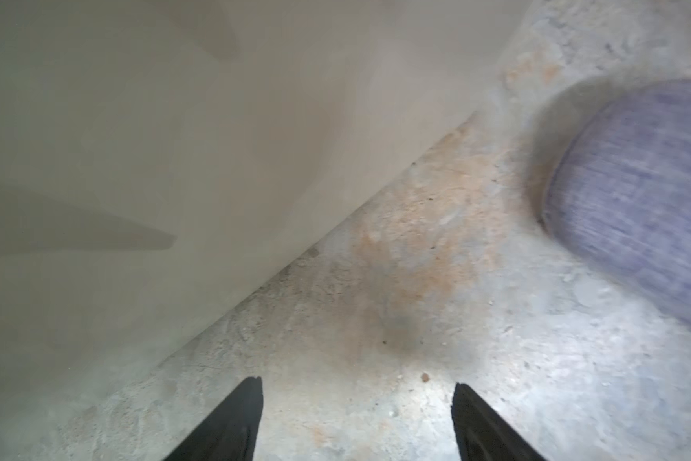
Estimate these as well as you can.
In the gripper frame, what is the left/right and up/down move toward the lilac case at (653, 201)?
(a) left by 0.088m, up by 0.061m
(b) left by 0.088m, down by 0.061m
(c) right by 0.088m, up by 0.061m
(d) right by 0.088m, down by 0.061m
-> (c)
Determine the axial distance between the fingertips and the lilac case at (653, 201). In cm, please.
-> 1.3cm
